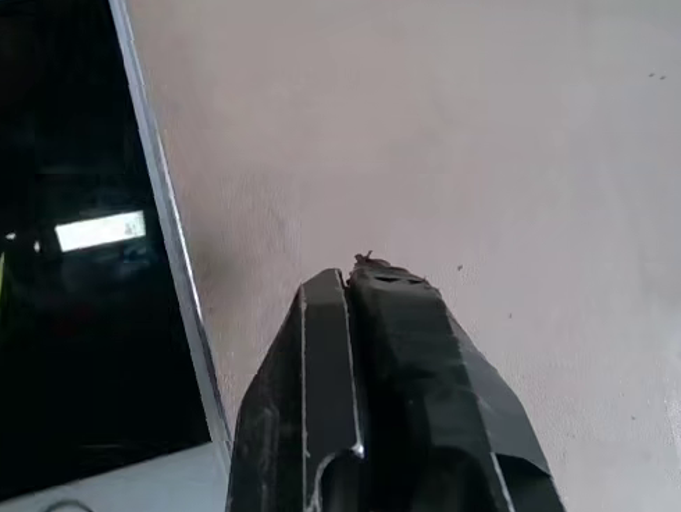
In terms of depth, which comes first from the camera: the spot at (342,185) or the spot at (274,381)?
Pretty sure it's the spot at (274,381).
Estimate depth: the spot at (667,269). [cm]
14.5 cm.
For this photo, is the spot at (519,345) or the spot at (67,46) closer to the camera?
the spot at (67,46)
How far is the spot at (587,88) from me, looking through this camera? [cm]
Roughly 14.8 cm.
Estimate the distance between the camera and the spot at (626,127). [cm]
It's 14.9 cm away.
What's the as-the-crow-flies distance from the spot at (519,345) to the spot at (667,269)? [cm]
About 4.8 cm, straight-line.
